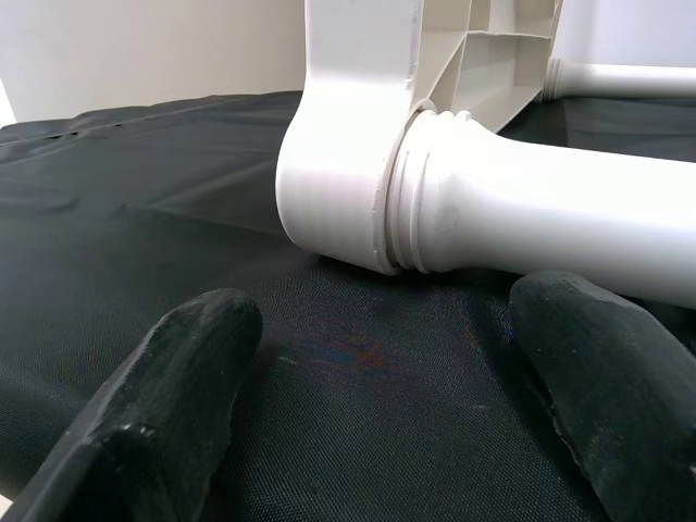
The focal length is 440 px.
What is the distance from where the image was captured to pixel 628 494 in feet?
0.210

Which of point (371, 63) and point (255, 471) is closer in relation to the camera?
point (255, 471)

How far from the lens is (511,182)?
0.344 ft

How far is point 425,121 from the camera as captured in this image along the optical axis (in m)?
0.113

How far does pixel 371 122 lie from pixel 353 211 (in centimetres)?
2.3

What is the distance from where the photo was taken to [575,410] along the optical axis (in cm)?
7.5

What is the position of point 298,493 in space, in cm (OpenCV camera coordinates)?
(-0.9, 4.3, 7.9)

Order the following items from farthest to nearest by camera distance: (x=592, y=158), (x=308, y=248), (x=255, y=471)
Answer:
(x=308, y=248)
(x=592, y=158)
(x=255, y=471)

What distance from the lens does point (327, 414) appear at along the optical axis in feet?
0.306

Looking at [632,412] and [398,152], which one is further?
[398,152]

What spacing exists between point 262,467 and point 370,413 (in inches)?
0.94

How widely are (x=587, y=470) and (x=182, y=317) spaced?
73 mm

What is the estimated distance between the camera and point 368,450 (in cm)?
8.5

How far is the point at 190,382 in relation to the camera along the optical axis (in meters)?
0.067

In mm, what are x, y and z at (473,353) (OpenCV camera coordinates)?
(30, 24, 107)

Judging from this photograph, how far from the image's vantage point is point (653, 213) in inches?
3.77

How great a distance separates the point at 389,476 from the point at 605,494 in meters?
0.035

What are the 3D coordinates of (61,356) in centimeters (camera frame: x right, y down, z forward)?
(-7.2, 2.5, 10.9)

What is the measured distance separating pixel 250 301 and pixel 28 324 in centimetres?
7.5

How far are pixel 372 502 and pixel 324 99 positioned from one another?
0.304ft

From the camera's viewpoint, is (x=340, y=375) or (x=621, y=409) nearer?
(x=621, y=409)

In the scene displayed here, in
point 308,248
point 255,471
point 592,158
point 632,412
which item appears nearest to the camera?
point 632,412

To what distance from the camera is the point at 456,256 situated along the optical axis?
11.8cm
